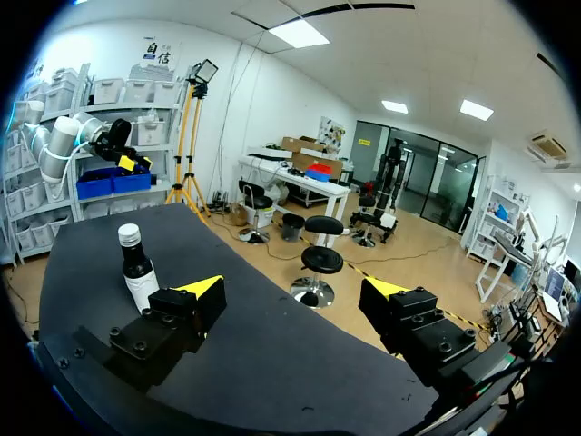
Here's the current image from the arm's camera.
Q: Looking from the camera, how much further away is the point at [336, 280] than the bottle at [138, 272]?
a. 1.47 metres
b. 2.52 metres
c. 4.33 metres
A: a
Q: Could you figure out which of the point at [397, 127] and the point at [284, 86] is farther away?
a. the point at [397, 127]
b. the point at [284, 86]
A: a
Q: Distance of the point at [221, 274] from the lens?
a. 0.91 metres
b. 0.12 metres
c. 0.46 metres
d. 0.24 metres
A: c
